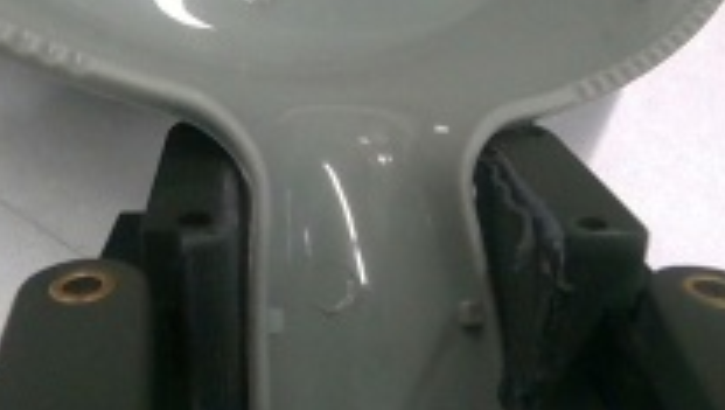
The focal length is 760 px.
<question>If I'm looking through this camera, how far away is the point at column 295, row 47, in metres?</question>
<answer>Seen from the camera, the point at column 295, row 47 lies at a depth of 0.119 metres.</answer>
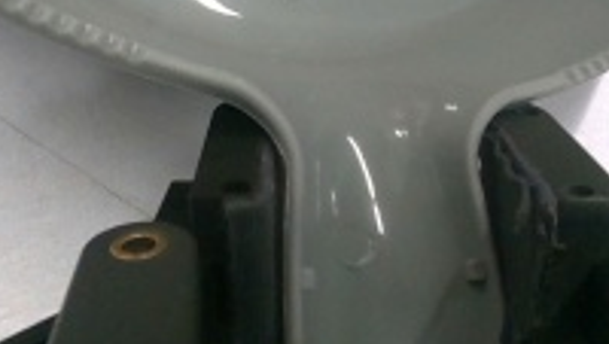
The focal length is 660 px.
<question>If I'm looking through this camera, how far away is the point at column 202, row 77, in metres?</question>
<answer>Seen from the camera, the point at column 202, row 77 lies at a depth of 0.090 metres.</answer>
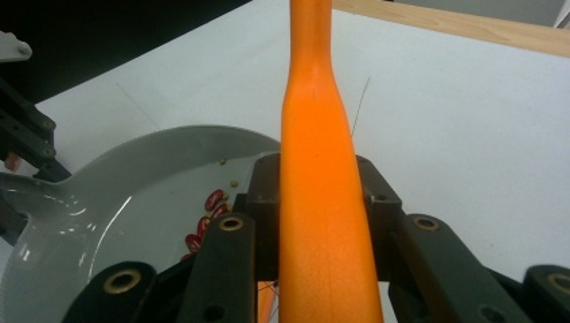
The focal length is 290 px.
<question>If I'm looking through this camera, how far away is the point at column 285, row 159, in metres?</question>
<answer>Seen from the camera, the point at column 285, row 159 lies at a depth of 0.088 metres.</answer>
